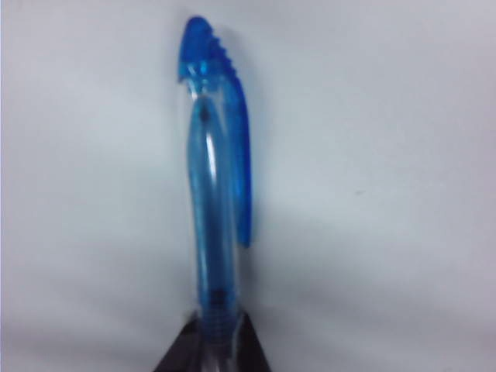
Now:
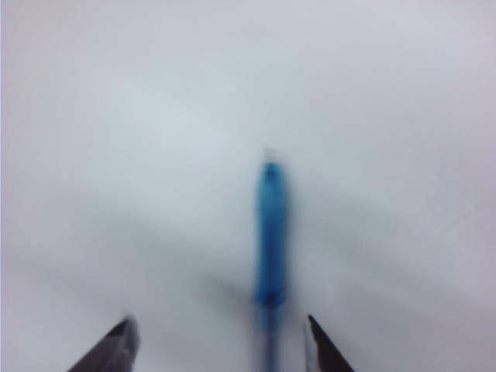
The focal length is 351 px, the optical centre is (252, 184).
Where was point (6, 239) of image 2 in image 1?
out of view
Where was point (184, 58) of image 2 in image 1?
out of view
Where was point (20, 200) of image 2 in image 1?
out of view
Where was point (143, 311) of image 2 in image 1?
out of view
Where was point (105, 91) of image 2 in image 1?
out of view
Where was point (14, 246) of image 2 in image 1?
out of view
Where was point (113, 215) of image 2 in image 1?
out of view
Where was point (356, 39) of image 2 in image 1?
out of view
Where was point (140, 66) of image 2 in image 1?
out of view
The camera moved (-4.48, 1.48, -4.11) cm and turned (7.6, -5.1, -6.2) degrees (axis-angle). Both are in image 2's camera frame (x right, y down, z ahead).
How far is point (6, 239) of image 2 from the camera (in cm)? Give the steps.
Same point in image 1: out of view, so can't triangulate
Depth by eye ≈ 15.9 cm
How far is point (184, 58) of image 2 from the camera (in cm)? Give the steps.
Same point in image 1: out of view, so can't triangulate
Depth by eye ≈ 12.7 cm
